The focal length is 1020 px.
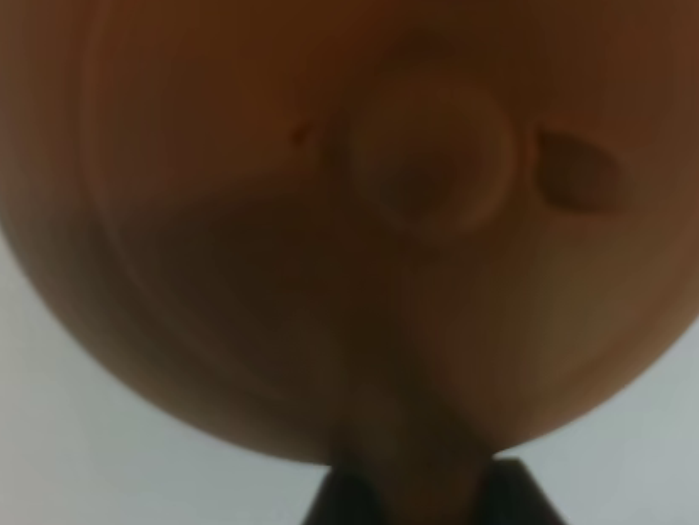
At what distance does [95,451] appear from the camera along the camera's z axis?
17.4 centimetres

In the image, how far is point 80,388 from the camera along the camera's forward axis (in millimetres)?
169

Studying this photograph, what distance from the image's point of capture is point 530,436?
0.569ft

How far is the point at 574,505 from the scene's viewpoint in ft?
0.62

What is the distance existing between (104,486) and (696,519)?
0.358 feet

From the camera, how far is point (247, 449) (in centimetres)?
17.4

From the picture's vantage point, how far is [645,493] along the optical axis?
190 mm

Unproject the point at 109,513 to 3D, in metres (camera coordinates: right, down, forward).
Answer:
(-0.041, 0.043, 0.179)

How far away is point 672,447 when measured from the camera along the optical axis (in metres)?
0.19

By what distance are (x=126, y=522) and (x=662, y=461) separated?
0.319ft

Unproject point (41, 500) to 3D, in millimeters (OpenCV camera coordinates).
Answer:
(-52, 40, 176)

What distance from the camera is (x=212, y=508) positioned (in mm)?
181

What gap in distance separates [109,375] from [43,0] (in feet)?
0.20

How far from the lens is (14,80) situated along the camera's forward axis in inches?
5.79

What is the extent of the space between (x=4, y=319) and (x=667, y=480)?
120 millimetres

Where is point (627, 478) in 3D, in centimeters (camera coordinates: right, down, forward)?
(5.1, 4.0, 18.8)
